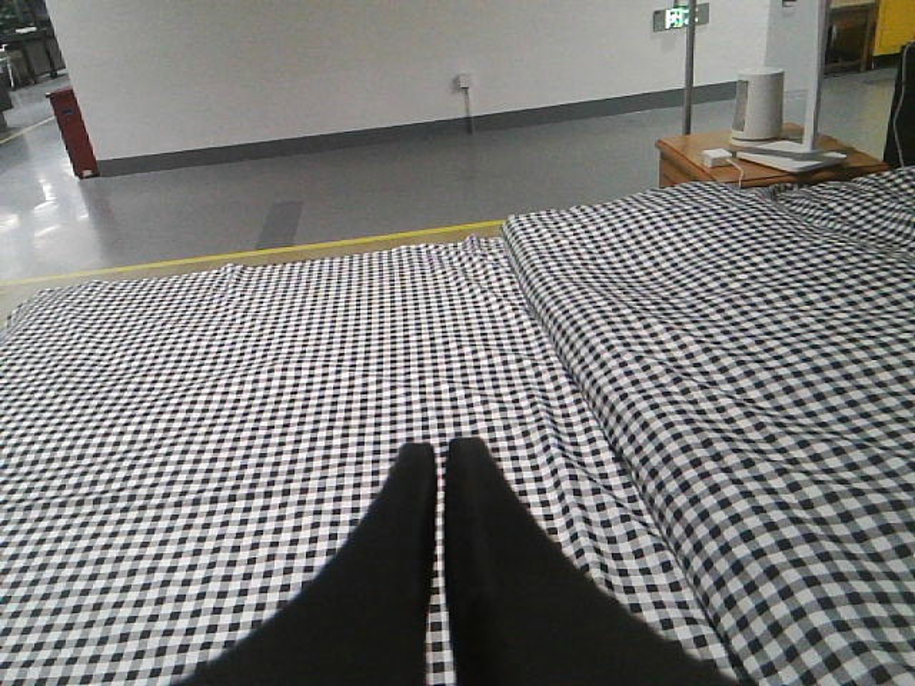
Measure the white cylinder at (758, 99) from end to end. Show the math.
Real span ≈ 18.0 cm
Edge pixels: (757, 141), (759, 68)
Span in pixels = √((759 - 757)² + (141 - 68)²) = 73 px
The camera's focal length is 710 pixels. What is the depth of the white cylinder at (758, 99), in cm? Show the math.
Depth = focal length · real span / span in pixels = 710 · 18.0 / 73 = 175.1 cm
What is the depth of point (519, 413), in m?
0.903
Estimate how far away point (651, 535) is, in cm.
68.5
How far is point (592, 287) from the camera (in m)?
1.075
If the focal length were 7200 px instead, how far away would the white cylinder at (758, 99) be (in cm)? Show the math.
Depth = focal length · real span / span in pixels = 7200 · 18.0 / 73 = 1775.3 cm
